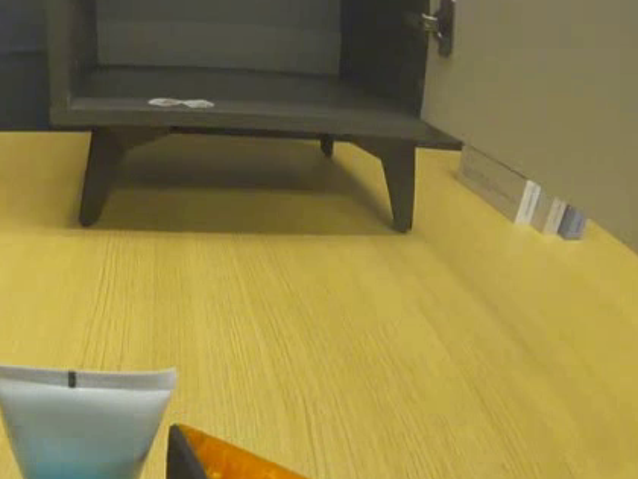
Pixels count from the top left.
Euclidean the bottom shelf at (260, 102)–the point at (231, 428) ... 13 inches
Euclidean the point at (84, 425)–the table at (303, 312) ... 10 inches
Euclidean the tube at (78, 453)–the point at (37, 113) ... 32 inches
Euclidean the point at (34, 444)–the point at (362, 330) ... 11 inches
Euclidean the point at (406, 321)–the point at (356, 6) ... 17 inches
camera-to-table at (303, 312) distance ... 15 inches
distance from camera to the point at (84, 425) ... 4 inches
range to the tube at (78, 453) ... 4 inches
